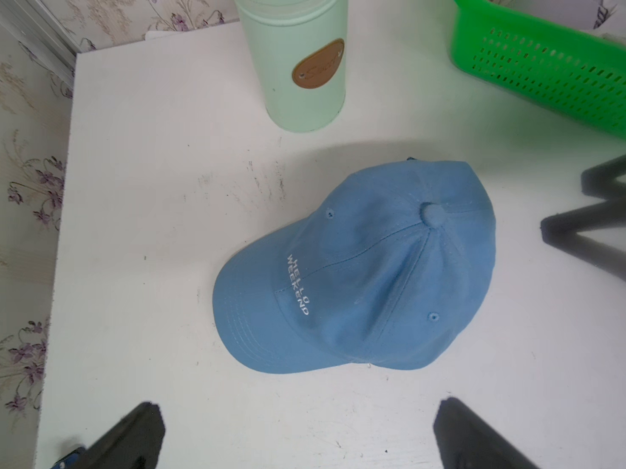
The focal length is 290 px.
Seen from the camera, is the motion right or left when the hand shifts sideways from where the blue baseball cap at 363,283 is to where the brim is?
left
From the camera's view, which side of the brim should I push, right or left, to slide it away from the blue baseball cap at 363,283?
right
